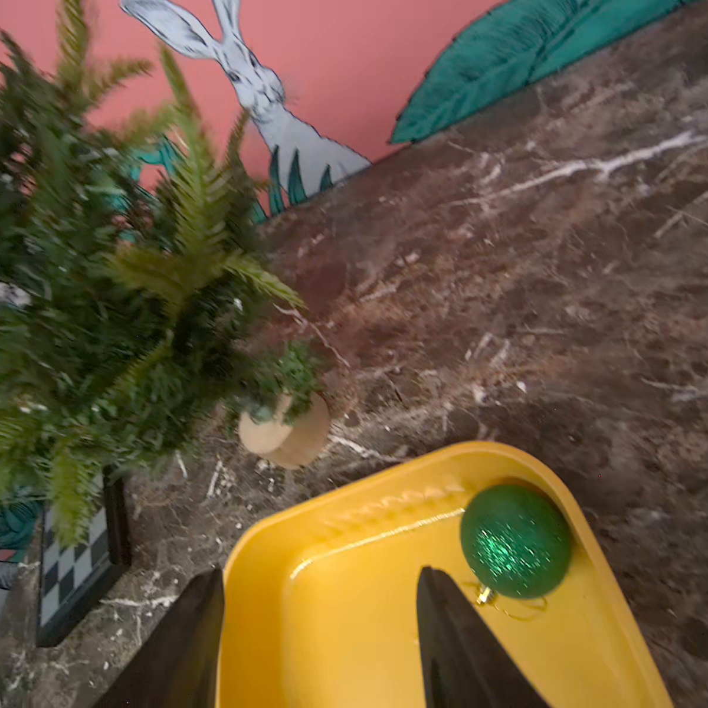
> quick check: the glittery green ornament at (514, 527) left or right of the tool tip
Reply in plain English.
In this image, the glittery green ornament at (514, 527) sits on the gripper's right.
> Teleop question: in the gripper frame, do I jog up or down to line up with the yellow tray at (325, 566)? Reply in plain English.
For pointing at the yellow tray at (325, 566), the required vertical shift in the gripper's own frame is down.
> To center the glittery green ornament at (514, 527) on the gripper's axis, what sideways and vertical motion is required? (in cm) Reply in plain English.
Aligning the claw with the glittery green ornament at (514, 527) in the end effector's frame takes 10.6 centimetres to the right and 7.9 centimetres down.
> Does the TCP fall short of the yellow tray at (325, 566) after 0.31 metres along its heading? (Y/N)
N
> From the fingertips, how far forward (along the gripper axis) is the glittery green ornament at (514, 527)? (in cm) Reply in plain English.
For the fingertips to be even with the glittery green ornament at (514, 527), the arm must advance 9.2 centimetres.
